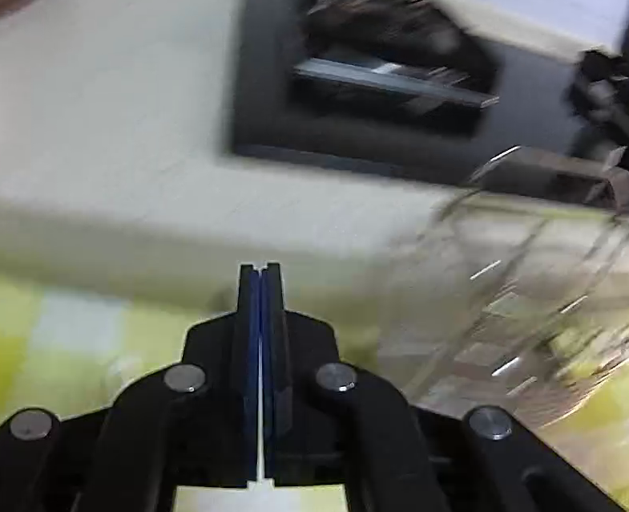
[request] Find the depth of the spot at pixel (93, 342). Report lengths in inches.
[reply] 11.8
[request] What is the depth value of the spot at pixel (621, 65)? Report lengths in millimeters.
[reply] 587
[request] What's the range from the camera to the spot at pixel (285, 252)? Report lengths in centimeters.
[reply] 27.1
